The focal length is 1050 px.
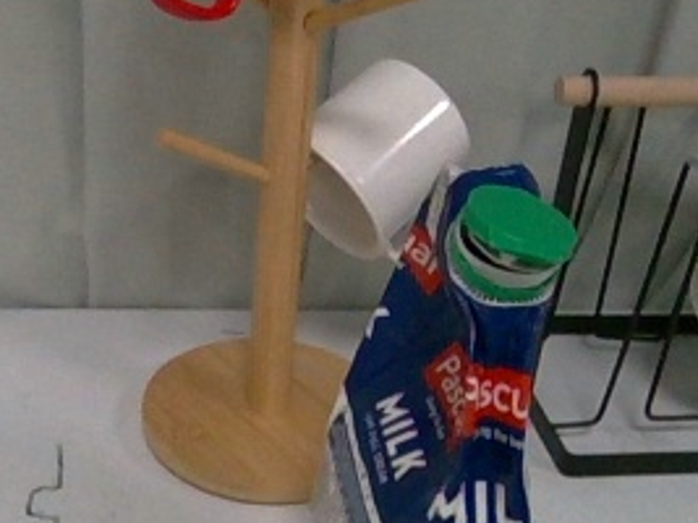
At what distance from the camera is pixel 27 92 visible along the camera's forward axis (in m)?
0.516

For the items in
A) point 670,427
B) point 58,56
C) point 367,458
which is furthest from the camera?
point 670,427

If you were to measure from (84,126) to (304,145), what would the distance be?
0.138m

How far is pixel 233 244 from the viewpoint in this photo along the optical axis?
0.594m

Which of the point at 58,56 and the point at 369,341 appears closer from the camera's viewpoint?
the point at 369,341

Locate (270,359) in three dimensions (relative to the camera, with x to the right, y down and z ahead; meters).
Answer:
(-0.038, 0.047, 0.501)

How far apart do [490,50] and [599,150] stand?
79 mm

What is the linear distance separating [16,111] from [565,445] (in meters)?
0.324

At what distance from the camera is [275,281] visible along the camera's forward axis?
1.571 ft

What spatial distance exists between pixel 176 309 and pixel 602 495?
261mm

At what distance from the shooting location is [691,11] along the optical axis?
21.59 inches

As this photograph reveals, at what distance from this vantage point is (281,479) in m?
0.480

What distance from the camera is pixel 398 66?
0.491 m

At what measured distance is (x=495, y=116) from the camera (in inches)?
22.34

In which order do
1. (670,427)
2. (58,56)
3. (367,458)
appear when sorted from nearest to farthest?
(367,458) < (58,56) < (670,427)

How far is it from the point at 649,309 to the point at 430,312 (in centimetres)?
35.5

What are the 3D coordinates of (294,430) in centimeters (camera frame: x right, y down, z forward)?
(-2.7, 8.2, 50.9)

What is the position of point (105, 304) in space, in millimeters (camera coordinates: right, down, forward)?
(-145, 26, 609)

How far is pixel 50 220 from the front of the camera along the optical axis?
0.563m

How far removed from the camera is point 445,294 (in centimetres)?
31.6

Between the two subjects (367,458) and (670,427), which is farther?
(670,427)

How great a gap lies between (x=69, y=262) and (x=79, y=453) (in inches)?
5.15

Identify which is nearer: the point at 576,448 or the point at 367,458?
the point at 367,458
